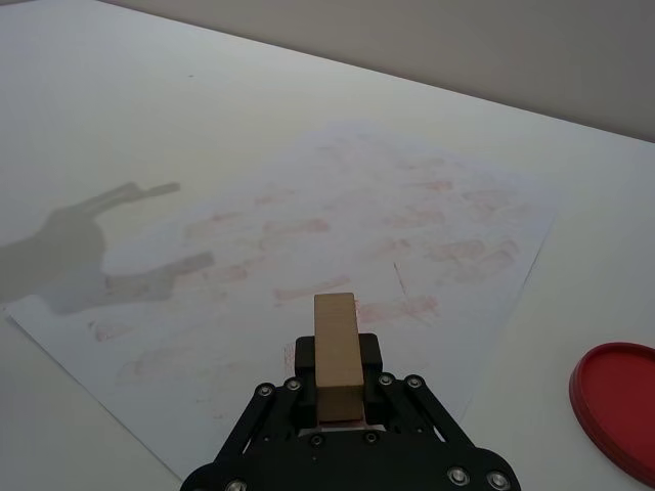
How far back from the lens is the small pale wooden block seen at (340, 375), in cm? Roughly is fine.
approximately 15 cm
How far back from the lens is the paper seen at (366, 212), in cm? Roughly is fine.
approximately 28 cm
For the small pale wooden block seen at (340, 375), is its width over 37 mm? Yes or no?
no
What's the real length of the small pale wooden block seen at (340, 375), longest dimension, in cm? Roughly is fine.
approximately 5 cm
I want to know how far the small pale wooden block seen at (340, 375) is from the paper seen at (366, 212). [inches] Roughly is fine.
approximately 6 in
